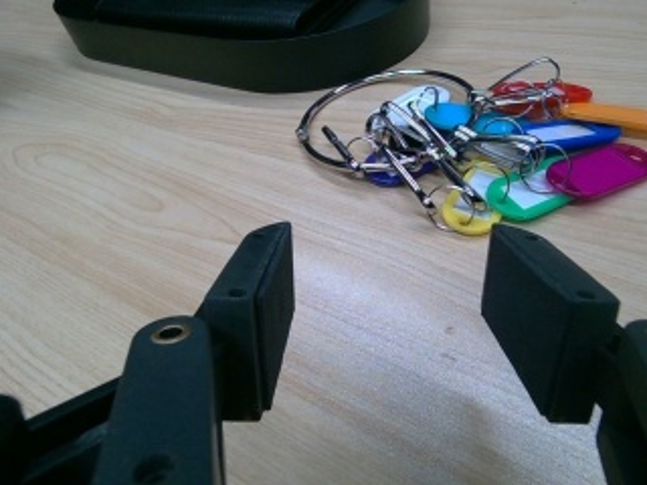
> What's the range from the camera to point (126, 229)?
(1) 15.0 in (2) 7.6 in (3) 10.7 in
2
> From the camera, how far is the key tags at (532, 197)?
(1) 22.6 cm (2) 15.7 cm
2
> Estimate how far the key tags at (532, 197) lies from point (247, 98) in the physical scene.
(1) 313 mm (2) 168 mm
2
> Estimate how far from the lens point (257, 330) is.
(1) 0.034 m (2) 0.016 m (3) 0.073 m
3
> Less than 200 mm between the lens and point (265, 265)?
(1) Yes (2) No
1
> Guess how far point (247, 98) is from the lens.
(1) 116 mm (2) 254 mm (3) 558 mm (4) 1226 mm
2
